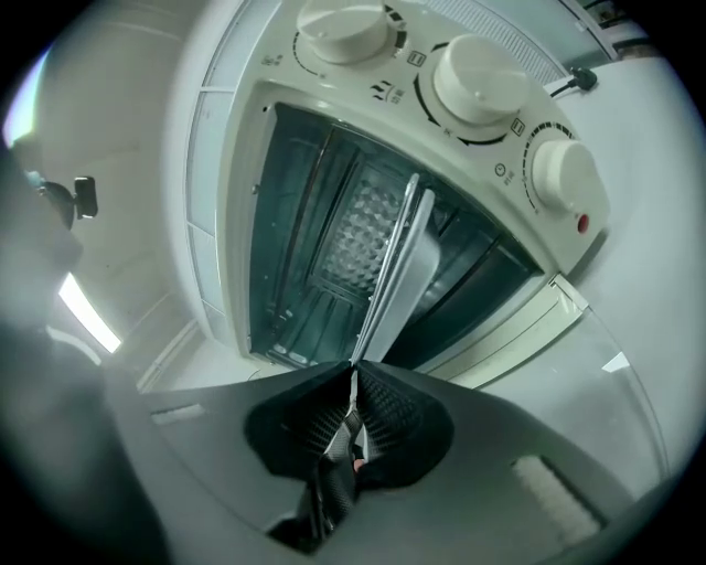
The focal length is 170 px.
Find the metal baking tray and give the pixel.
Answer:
(403,265)

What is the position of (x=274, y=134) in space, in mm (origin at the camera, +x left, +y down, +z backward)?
(49, -87, -75)

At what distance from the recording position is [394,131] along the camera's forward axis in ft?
0.198

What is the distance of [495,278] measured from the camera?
13.7 centimetres

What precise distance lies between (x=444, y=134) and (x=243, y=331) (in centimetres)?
26.8

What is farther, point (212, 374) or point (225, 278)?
point (212, 374)

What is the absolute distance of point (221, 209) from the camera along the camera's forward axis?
0.303 ft

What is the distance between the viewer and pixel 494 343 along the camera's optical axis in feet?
0.356

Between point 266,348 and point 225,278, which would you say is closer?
point 225,278

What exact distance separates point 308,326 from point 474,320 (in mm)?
286

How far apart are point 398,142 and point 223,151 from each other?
101 millimetres

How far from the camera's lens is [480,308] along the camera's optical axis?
0.149 metres

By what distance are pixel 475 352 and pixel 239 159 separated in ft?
0.748

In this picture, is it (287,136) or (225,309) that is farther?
(225,309)

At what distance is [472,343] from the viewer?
128 millimetres

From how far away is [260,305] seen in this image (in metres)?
0.200

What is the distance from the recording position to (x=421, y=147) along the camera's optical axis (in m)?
0.062

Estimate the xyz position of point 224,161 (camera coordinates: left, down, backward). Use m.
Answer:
(0.080, -0.073, -0.073)
